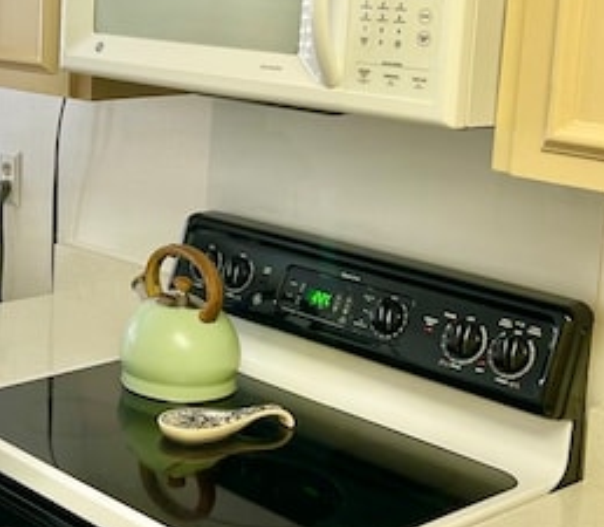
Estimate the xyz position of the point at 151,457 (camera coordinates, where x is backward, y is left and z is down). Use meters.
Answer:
(-1.73, 0.21, 0.26)

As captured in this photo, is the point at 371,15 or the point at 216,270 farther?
the point at 216,270

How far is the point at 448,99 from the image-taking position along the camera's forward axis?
1.43 meters

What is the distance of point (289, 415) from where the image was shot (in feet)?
6.14

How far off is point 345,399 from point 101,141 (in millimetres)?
758

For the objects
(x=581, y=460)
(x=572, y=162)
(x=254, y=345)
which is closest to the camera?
(x=572, y=162)

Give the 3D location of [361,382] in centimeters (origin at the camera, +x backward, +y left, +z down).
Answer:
(-196, -9, 18)

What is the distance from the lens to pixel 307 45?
152 centimetres

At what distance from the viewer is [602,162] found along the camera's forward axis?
4.63 feet

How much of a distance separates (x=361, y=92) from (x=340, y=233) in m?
0.55

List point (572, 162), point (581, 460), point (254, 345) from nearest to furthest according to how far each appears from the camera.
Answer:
point (572, 162) → point (581, 460) → point (254, 345)

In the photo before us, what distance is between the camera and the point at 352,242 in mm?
2014

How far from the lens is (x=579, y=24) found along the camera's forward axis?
140cm

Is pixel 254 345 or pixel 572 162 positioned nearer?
pixel 572 162

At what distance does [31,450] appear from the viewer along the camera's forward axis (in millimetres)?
1708

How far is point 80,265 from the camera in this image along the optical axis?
2.46 metres

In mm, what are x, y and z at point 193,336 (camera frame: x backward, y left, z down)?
(-1905, 165, 109)

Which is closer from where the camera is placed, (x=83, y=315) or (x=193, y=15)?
(x=193, y=15)

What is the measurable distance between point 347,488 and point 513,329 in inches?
12.2

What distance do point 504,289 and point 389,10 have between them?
49 cm

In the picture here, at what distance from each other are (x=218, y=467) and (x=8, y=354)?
548mm

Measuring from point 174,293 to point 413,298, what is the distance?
14.6 inches

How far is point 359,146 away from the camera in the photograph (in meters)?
1.97
